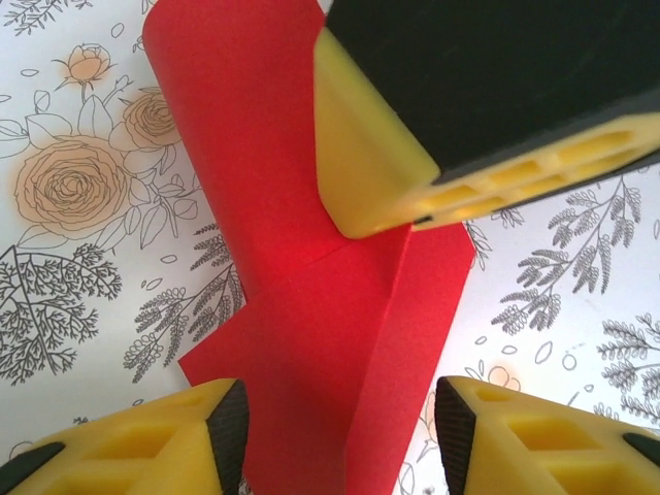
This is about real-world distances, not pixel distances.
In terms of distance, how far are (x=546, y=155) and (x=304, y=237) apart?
5.9 cm

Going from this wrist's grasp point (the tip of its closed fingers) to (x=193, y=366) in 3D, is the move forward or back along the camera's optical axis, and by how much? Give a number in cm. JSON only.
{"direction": "forward", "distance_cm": 3.4}

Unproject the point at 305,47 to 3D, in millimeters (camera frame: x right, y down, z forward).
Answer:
(-8, -55, 109)

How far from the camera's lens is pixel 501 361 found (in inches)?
6.08

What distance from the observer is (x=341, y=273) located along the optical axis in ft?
0.320

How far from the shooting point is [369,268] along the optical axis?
0.313 feet

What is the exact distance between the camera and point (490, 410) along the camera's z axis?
7.2 cm

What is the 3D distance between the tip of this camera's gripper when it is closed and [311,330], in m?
0.017

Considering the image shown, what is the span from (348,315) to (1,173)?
0.141 metres

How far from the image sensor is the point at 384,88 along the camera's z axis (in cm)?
6.3

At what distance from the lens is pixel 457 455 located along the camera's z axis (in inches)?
3.16

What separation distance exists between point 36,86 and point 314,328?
154 mm

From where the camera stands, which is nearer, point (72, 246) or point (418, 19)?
point (418, 19)

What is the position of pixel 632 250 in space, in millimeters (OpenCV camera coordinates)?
(137, 1, 182)

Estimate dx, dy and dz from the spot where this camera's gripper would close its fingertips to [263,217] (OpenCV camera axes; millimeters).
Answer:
(-20, -42, 12)

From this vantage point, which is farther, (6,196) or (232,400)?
(6,196)

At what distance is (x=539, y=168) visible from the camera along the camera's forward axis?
6.5 centimetres

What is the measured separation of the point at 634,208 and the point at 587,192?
0.083 feet

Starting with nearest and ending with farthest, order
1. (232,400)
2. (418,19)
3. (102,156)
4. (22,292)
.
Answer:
(418,19) → (232,400) → (22,292) → (102,156)

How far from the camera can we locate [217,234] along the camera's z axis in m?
0.152

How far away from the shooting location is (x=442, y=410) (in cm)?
8.9

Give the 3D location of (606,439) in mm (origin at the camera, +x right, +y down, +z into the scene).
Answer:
(43, 30, 62)

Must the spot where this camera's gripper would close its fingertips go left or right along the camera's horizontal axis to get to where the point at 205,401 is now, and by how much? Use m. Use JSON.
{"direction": "left", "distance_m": 0.027}

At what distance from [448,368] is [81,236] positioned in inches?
5.60

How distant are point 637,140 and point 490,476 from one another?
0.187ft

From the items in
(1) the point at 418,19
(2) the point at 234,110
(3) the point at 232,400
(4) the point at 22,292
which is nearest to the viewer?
(1) the point at 418,19

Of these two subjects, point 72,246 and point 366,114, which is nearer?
point 366,114
